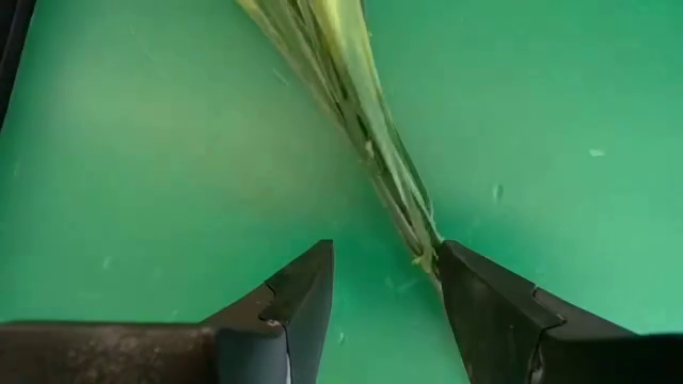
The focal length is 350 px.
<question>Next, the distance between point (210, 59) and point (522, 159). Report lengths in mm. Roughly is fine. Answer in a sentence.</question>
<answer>It comes to 123 mm.</answer>
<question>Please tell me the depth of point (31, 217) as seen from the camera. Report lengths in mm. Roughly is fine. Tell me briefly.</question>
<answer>133 mm.</answer>
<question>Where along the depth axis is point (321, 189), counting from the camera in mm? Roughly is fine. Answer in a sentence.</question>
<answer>The camera is 130 mm from point (321, 189).</answer>
